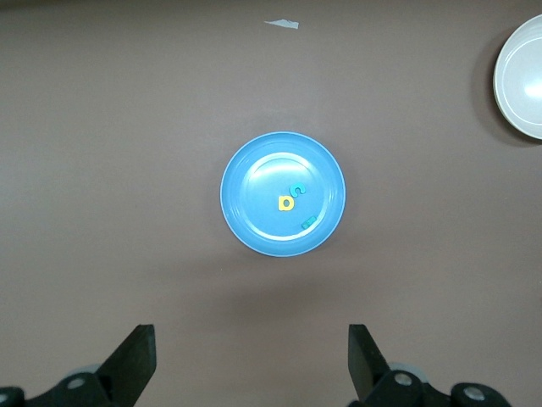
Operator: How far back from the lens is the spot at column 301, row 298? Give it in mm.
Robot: Somewhere near 556 millimetres.
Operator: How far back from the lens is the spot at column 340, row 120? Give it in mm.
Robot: Somewhere near 535 millimetres.
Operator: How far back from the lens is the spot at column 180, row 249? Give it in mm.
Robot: Somewhere near 547 millimetres.
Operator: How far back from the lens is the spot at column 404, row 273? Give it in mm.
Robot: Somewhere near 555 millimetres.
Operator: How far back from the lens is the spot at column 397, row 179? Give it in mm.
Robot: Somewhere near 544 millimetres.
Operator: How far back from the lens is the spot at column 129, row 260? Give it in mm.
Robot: Somewhere near 547 millimetres.
